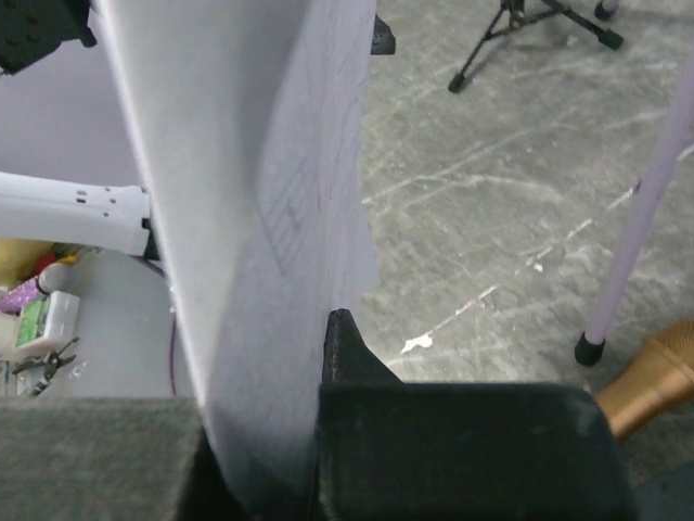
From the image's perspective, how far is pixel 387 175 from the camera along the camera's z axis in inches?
22.15

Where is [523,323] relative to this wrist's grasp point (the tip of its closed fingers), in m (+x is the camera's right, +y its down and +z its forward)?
(0.162, 0.039, 0.269)

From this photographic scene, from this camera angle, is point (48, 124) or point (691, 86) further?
point (48, 124)

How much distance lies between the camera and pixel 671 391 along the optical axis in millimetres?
314

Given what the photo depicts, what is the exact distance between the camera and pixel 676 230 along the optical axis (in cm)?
38.1

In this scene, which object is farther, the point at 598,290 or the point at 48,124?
the point at 48,124

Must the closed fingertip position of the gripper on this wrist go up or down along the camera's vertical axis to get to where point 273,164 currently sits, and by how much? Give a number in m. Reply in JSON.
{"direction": "up", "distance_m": 0.029}

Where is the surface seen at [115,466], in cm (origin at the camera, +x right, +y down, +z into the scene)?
(-1.5, 1.3, 3.0)

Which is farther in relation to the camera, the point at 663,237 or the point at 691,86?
the point at 663,237

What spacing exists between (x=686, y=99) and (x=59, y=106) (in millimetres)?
758

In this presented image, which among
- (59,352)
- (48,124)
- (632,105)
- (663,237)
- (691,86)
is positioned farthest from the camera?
(59,352)

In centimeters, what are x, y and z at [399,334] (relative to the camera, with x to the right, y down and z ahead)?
(5.3, 7.5, 47.7)

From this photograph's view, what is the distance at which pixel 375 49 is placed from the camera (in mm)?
281

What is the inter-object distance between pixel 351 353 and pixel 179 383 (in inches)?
22.43

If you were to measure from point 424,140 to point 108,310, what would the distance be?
56.2 centimetres

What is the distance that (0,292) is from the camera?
2.868 feet

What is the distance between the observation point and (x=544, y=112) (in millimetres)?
484

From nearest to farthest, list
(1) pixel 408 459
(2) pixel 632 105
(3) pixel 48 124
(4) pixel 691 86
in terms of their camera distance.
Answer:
1. (1) pixel 408 459
2. (4) pixel 691 86
3. (2) pixel 632 105
4. (3) pixel 48 124

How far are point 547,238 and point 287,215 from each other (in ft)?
1.373

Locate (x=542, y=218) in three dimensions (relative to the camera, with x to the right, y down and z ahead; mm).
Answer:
(186, -40, 443)

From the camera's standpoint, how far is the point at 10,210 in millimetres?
447

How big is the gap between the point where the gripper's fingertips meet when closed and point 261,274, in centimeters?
9.2

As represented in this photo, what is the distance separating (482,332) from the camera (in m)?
0.434

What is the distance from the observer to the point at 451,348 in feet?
1.455

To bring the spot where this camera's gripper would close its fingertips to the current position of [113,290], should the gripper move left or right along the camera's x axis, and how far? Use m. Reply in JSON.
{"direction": "left", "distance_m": 0.379}

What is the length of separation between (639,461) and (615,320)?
0.348 ft

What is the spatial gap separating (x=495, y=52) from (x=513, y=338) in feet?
1.109
